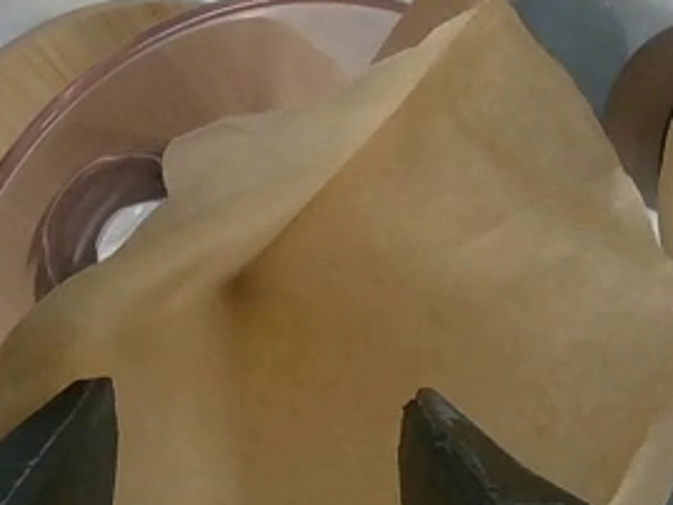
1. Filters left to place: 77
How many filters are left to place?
There are 77 filters left to place.
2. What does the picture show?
A close-up of a creased tan paper held near two dark gripper fingertips, with a clear, round-rimmed object behind it.
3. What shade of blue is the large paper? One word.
Brown
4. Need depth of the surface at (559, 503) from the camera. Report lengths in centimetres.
9.9
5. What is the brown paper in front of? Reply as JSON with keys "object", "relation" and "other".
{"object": "brown paper", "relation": "in front of", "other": "clear round-rimmed object"}
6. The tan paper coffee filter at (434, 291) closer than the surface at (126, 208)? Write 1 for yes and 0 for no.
1
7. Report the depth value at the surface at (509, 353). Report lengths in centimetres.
16.1
